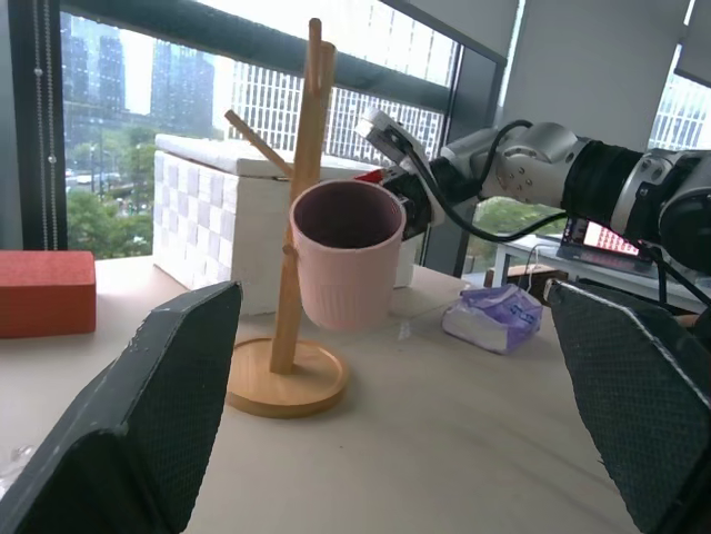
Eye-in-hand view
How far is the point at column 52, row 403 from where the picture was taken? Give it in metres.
approximately 0.314 metres
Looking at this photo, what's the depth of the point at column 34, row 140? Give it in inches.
approximately 25.7 inches
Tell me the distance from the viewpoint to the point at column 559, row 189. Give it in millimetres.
approximately 367 millimetres
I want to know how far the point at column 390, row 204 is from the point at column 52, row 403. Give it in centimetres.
approximately 28.5 centimetres
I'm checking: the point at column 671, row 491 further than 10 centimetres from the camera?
no
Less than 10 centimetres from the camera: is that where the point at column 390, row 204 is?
no
